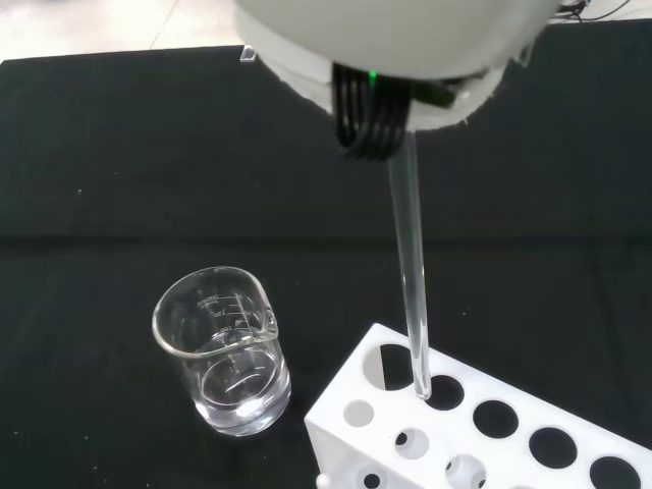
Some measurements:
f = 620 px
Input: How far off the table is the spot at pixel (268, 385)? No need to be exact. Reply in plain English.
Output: Its height is 38 mm.
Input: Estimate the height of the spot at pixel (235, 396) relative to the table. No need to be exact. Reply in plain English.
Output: It's 45 mm up.
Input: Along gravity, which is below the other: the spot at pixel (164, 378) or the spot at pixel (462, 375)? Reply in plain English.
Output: The spot at pixel (164, 378) is lower.
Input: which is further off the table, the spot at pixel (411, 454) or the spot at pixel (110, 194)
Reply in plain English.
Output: It's the spot at pixel (411, 454).
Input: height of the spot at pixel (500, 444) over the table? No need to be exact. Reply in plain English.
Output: Its height is 90 mm.
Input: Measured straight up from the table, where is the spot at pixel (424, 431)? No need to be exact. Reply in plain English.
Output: It's 89 mm up.
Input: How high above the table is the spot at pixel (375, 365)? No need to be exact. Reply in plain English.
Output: Its height is 74 mm.
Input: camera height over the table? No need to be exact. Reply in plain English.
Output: It's 380 mm up.
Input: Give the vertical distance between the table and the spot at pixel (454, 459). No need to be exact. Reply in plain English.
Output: Its height is 84 mm.
